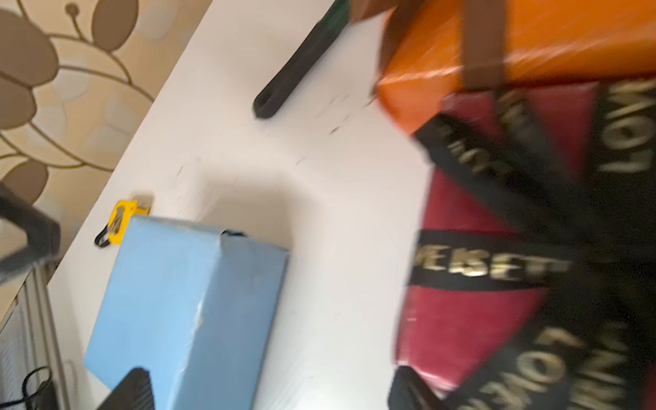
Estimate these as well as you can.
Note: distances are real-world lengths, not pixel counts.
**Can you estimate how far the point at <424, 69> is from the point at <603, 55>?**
71 mm

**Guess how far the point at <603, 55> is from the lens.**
174 mm

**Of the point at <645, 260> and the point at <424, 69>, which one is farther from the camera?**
the point at <424, 69>

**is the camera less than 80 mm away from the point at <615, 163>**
nope

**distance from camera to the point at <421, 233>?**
186 mm

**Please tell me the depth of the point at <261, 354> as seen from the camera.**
302 mm

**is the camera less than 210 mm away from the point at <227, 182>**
nope

